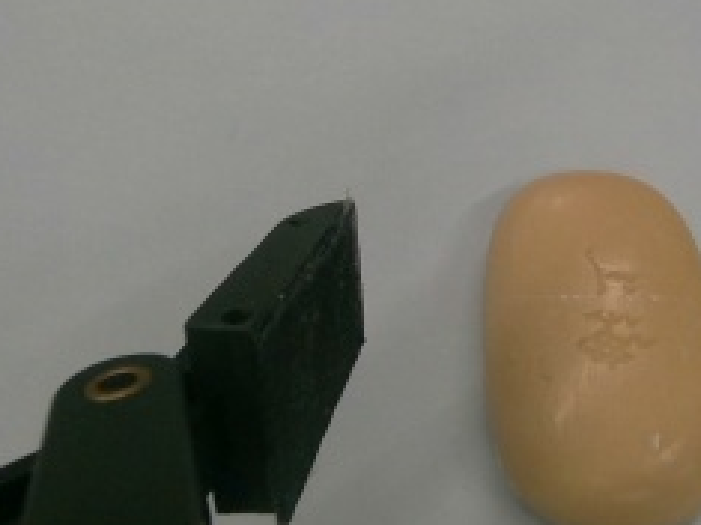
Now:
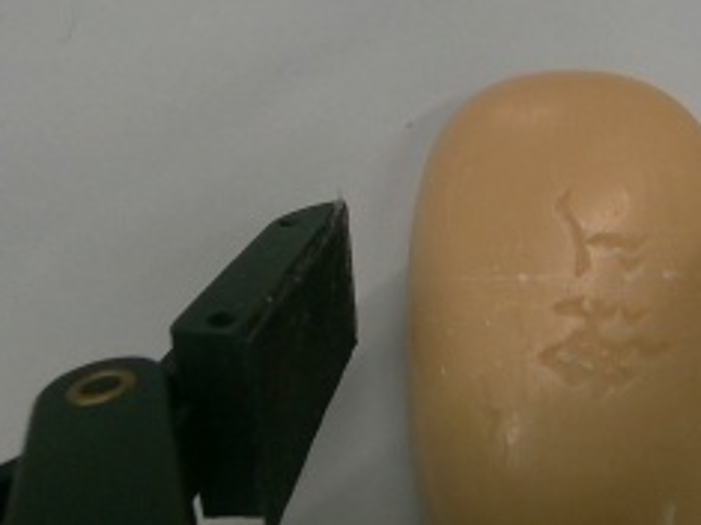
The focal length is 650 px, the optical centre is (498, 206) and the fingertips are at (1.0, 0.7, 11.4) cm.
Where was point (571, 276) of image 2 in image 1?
[594, 297]
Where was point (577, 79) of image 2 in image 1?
[594, 175]
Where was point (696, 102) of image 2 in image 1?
[674, 194]
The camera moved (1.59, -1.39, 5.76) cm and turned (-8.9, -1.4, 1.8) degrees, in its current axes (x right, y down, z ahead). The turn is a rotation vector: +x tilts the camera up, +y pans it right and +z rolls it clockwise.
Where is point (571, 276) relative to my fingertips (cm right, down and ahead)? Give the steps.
Same point in image 1: (594, 297)
Lens distortion: small
Without the rotation = (594, 297) rotated by (8.9, 1.4, -1.8) degrees = (611, 192)
Parallax in y = 192 - 276 = -84 px
Pixels from centre = 192 - 206 = -14 px
Depth = (focal length × move down - pixels from centre × move ahead) / parallax = (650 × (-1.39) - (-14) × 5.76) / (-84) = (-903.5 - (-80.64)) / (-84) = -822.86 / (-84) = 9.8 cm
Right of the camera = (x - centre x) × depth / focal length = (571 - 498) × 9.8 / 650 = 1.1 cm
Down from the camera = (y - centre y) × depth / focal length = (276 - 206) × 9.8 / 650 = 1.1 cm
From the fingertips = (right, down, depth) - fingertips = (1.1, 1.1, 9.8) - (1.0, 0.7, 11.4) = (0.1, 0.4, -1.6) cm
Between the fingers? yes
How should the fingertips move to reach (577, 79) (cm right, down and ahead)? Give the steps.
Same point in image 1: (594, 175)
Lens distortion: small
Without the rotation = (594, 175) rotated by (8.9, 1.4, -1.8) degrees = (610, 69)
Parallax in x = 610 - 577 = 33 px
Pixels from centre = 610 - 498 = 112 px
Depth = (focal length × move right - pixels from centre × move ahead) / parallax = (650 × 1.59 - 112 × 5.76) / 33 = (1033.5 - 645.12) / 33 = 388.38 / 33 = 11.8 cm
Right of the camera = (x - centre x) × depth / focal length = (577 - 498) × 11.8 / 650 = 1.4 cm
Down from the camera = (y - centre y) × depth / focal length = (79 - 206) × 11.8 / 650 = -2.3 cm
From the fingertips = (right, down, depth) - fingertips = (1.4, -2.3, 11.8) - (1.0, 0.7, 11.4) = (0.4, -3.0, 0.4) cm
Between the fingers? no
